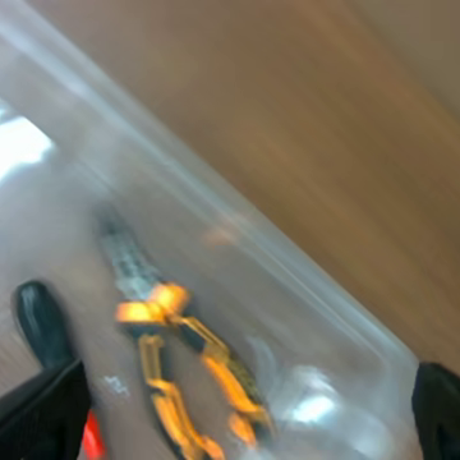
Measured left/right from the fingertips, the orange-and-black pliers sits 0.057 meters left.
